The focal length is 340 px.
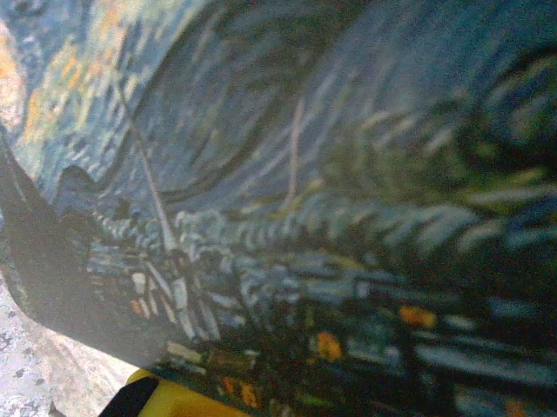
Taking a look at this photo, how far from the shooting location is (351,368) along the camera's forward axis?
0.033m

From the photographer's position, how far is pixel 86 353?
32.4 centimetres

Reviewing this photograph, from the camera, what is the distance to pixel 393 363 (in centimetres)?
3.1

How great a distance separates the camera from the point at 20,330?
50.8cm

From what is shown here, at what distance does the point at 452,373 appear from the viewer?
29mm

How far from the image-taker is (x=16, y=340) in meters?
0.502

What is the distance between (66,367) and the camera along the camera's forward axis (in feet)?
1.255

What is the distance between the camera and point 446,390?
29 mm
